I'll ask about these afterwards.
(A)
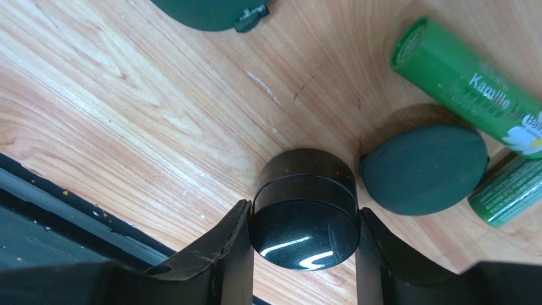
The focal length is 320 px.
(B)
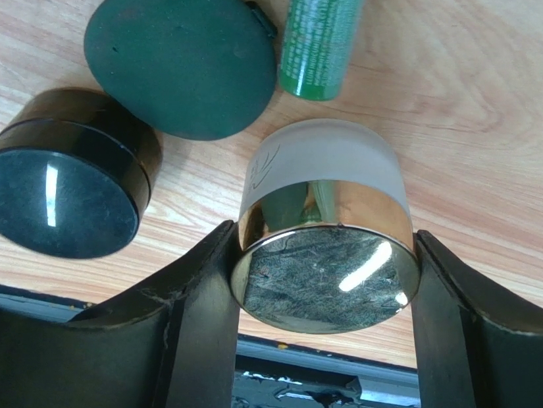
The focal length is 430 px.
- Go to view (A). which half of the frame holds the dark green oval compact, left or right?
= right
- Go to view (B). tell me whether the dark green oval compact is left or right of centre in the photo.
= left
